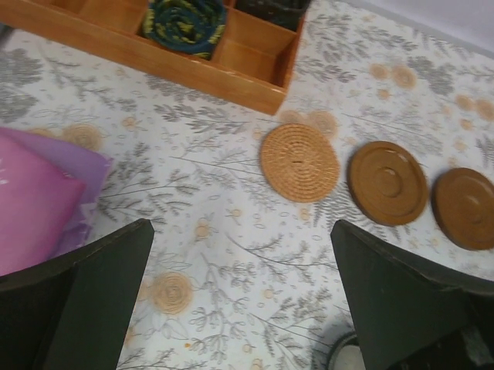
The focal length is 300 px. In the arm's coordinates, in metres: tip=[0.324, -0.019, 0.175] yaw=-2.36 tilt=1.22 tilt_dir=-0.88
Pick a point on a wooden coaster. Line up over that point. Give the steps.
Wooden coaster: pixel (299, 161)
Where the gripper would land: (206, 260)
Error right in the picture ≈ 0.102 m
Error up in the picture ≈ 0.114 m
Picture right, in the arm's axes = (cos(yaw), sin(yaw)) = (cos(-2.36), sin(-2.36)) = (-0.710, -0.704)
Picture up, in the arm's axes = (-sin(yaw), cos(yaw)) = (0.704, -0.710)
Move = error right * picture right + error up * picture up = 0.102 * (-0.710, -0.704) + 0.114 * (0.704, -0.710) = (0.008, -0.153) m
New position = tip + move = (0.324, -0.019) + (0.008, -0.153) = (0.332, -0.172) m
Distance to move = sqrt(0.008^2 + (-0.153)^2) = 0.153 m
Lined up to begin with (within 0.02 m)? 0.153 >= 0.02, so no
